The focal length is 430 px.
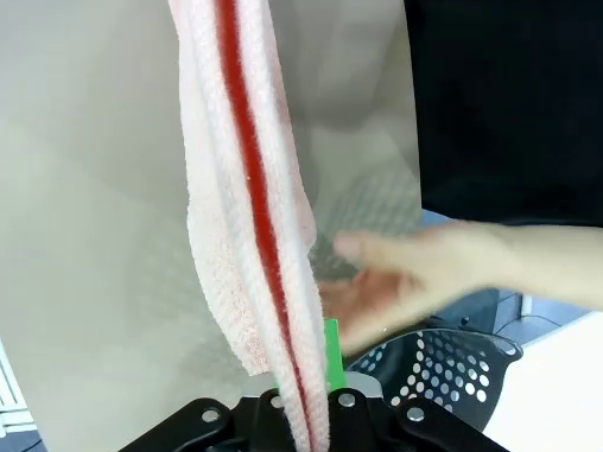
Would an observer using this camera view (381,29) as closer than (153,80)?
No

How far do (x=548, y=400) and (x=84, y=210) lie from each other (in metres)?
0.991

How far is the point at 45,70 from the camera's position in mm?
414

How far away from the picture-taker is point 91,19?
1.377 feet

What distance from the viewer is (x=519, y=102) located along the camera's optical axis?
40.9 centimetres

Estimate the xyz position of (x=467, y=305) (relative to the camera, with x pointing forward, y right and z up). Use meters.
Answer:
(1.280, 0.526, -0.250)

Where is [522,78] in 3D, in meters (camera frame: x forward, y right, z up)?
(0.395, 0.234, 0.157)

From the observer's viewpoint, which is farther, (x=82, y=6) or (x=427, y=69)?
(x=427, y=69)

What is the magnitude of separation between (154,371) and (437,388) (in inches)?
15.17

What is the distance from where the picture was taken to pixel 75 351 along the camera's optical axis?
482 millimetres

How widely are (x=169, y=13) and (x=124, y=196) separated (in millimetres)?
223

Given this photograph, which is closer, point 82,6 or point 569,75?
point 569,75

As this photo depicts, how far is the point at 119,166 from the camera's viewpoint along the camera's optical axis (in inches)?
18.26

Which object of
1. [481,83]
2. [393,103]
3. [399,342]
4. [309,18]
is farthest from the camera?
[399,342]

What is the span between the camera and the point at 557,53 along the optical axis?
347 mm

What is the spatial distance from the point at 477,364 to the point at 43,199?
55.2cm

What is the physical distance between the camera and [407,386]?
0.603 metres

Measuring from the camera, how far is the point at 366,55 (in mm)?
529

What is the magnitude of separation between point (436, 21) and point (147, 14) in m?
0.357

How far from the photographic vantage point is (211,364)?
0.542 m

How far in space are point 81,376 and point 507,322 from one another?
1.963m

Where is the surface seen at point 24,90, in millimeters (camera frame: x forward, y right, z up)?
(410, -321, 160)

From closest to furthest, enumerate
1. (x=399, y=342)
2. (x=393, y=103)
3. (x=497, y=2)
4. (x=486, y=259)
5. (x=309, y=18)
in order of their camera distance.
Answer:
(x=486, y=259), (x=497, y=2), (x=309, y=18), (x=393, y=103), (x=399, y=342)
